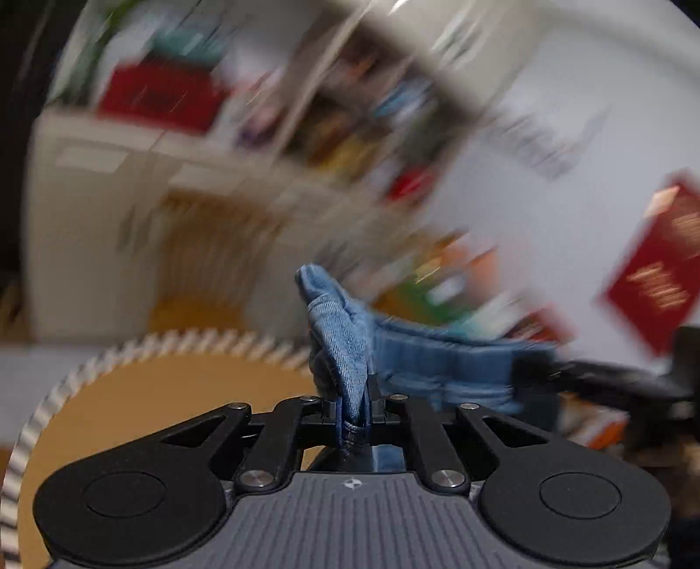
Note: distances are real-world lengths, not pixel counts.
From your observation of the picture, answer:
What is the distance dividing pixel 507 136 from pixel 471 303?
780mm

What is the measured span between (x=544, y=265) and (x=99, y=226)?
1593 mm

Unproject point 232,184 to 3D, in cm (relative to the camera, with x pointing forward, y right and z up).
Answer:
(103.0, -41.3, 40.6)

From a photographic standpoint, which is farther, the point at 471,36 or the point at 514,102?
the point at 514,102

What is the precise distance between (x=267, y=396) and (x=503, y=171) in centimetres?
124.4

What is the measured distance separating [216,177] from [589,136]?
1386mm

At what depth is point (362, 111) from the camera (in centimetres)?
115.3

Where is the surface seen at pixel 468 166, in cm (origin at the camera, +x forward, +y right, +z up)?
(134.3, 52.8, 61.4)

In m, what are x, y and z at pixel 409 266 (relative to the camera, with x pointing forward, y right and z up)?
(1.098, 0.193, 0.119)

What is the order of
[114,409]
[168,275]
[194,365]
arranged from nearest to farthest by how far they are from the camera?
[114,409], [194,365], [168,275]

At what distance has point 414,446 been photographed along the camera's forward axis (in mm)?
73

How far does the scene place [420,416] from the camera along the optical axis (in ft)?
0.286

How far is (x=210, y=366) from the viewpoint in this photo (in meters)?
0.572

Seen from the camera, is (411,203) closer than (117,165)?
No

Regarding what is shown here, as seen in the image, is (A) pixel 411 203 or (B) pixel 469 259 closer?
(B) pixel 469 259

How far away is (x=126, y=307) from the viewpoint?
1.098 m

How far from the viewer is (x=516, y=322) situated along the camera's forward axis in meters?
0.960

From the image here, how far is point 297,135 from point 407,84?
0.504m

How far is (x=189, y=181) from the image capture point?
0.942 meters

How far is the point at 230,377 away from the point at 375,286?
733mm

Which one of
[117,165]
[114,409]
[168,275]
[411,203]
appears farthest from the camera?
[411,203]

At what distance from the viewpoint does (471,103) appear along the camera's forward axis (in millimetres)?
1188

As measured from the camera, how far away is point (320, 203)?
1259 millimetres
